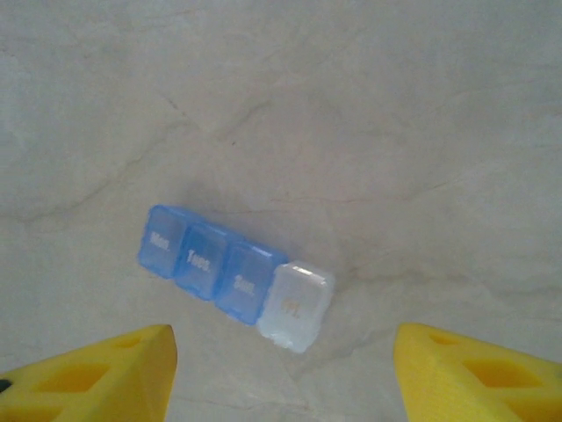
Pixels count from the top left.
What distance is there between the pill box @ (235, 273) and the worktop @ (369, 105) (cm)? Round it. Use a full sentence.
Measured in 3D, the distance from the pill box @ (235, 273) to the worktop @ (369, 105) is 11 cm.
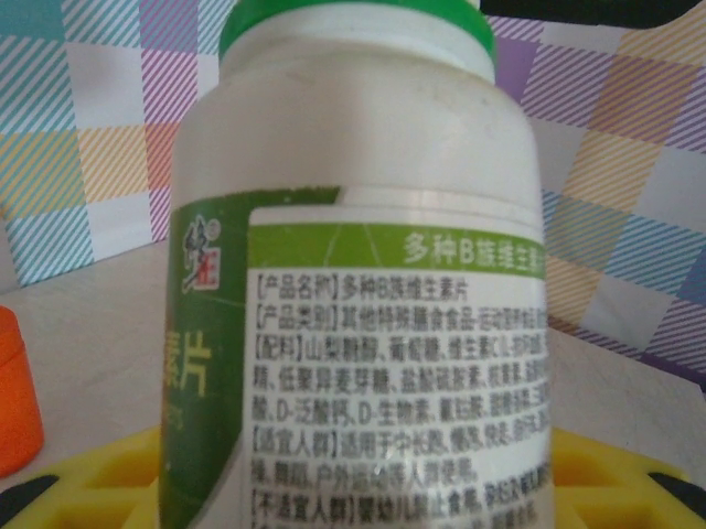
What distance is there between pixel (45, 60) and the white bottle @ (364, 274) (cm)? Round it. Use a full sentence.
Measured in 3D, the distance from pixel (45, 60) to the white bottle @ (364, 274) is 53 cm.
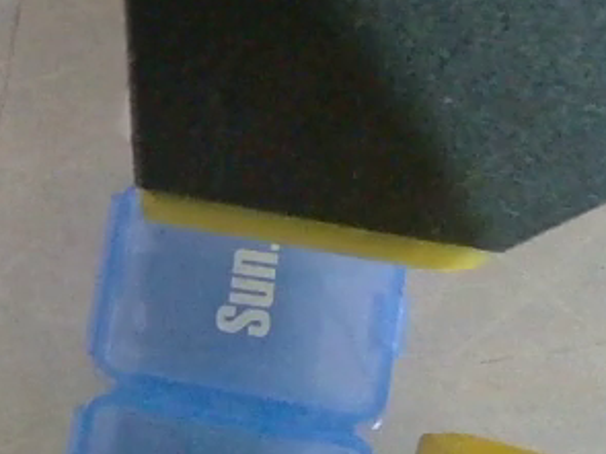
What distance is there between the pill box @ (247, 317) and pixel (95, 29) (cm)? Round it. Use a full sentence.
Measured in 3D, the distance from the pill box @ (247, 317) to pixel (95, 29) is 6 cm.
